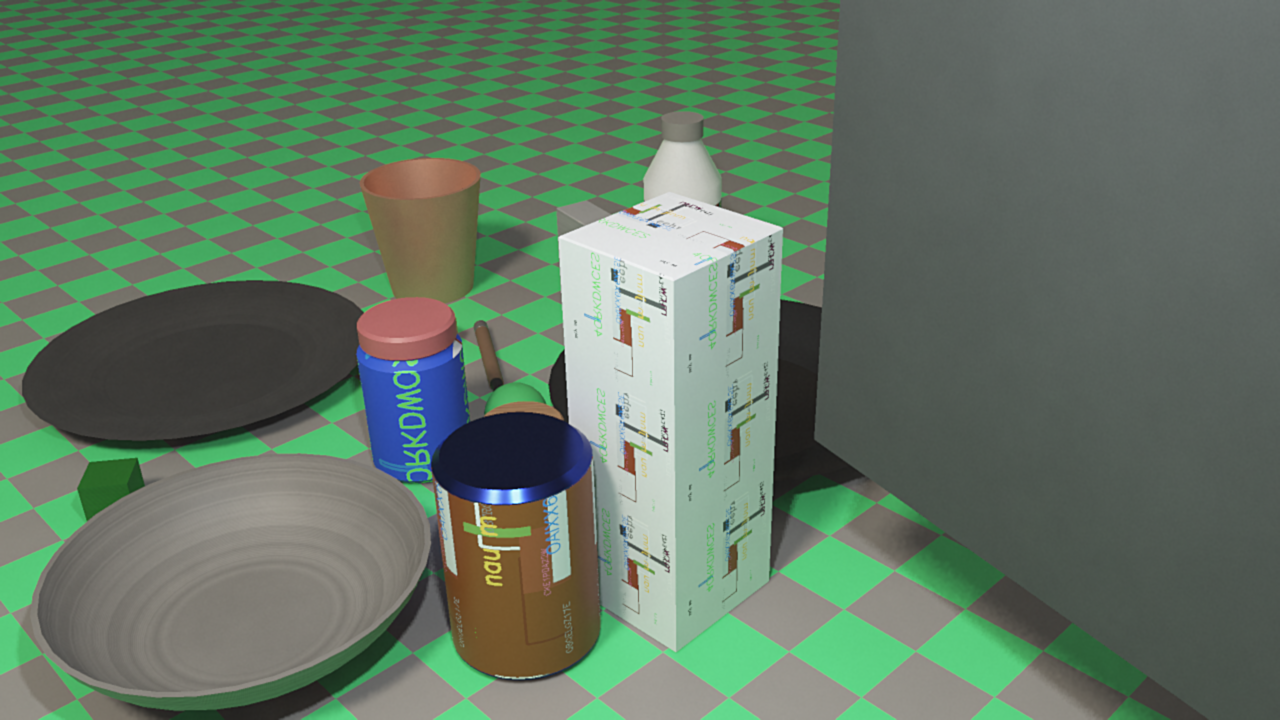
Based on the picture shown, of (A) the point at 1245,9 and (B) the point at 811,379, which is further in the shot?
(B) the point at 811,379

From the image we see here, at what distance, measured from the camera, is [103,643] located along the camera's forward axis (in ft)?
1.91

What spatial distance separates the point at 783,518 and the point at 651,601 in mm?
126

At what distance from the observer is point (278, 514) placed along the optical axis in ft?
2.19

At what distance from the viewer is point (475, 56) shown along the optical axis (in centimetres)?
158.3

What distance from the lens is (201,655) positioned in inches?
23.17

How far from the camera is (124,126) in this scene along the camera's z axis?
53.10 inches

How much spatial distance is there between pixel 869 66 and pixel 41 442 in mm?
590

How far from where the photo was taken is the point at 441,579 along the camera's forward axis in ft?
2.11

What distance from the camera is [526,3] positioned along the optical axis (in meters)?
1.85

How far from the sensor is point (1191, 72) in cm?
33.8

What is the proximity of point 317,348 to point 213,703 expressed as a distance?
0.38 m

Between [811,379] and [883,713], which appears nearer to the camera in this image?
[883,713]

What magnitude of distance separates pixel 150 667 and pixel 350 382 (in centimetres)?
28.6

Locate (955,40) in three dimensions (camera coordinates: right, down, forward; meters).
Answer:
(0.108, -0.109, 0.411)

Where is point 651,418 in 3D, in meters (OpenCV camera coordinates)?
(0.005, 0.026, 0.535)

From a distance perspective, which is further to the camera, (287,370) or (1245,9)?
(287,370)
